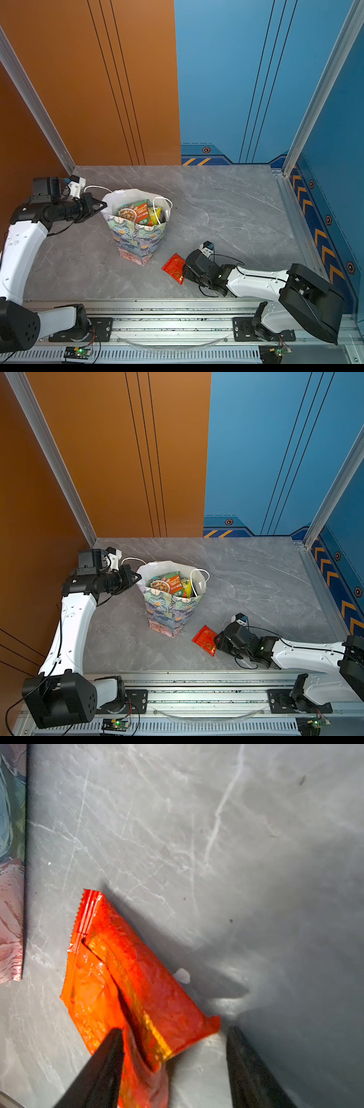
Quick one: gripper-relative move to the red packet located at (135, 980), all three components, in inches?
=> left 0.6 inches, then up 0.7 inches, then forward 0.6 inches
